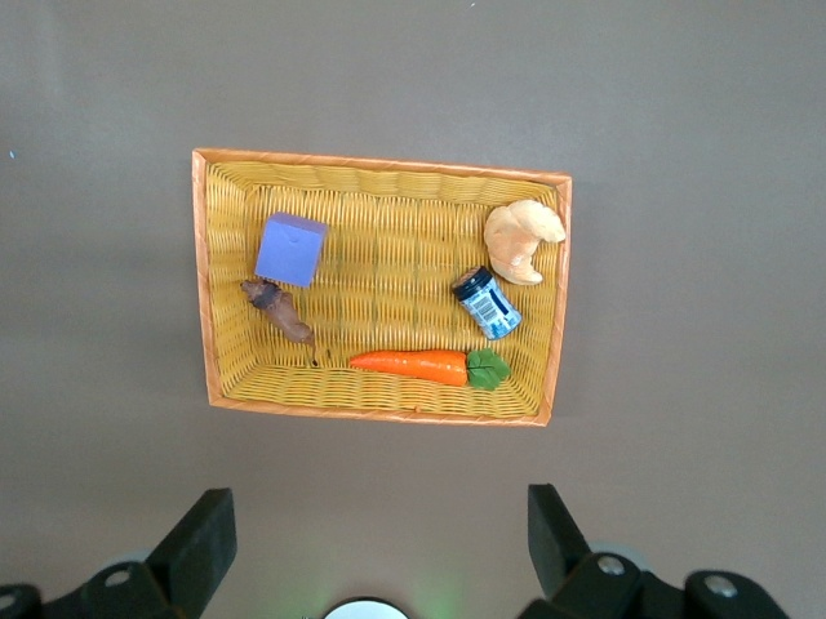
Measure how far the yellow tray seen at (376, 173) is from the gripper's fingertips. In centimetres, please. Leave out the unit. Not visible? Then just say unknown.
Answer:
41.0
